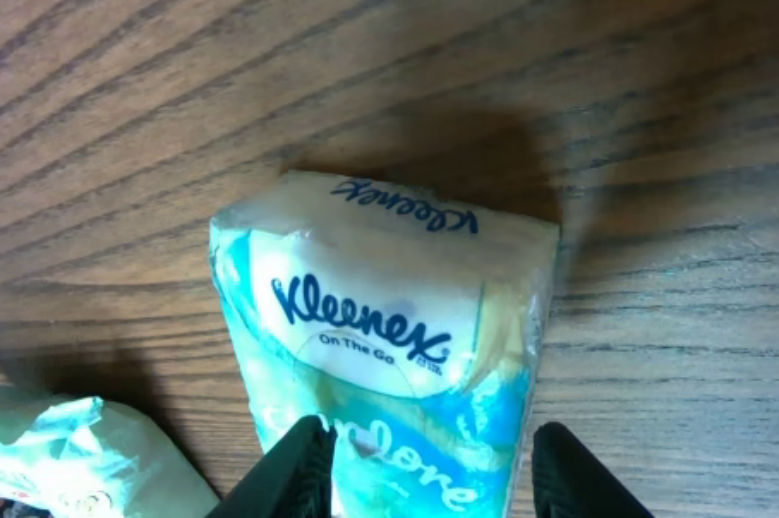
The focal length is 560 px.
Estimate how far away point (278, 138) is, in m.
0.099
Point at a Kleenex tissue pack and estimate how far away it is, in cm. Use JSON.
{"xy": [386, 282], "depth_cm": 8.3}
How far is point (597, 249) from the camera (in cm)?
9.4
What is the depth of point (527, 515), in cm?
14.8
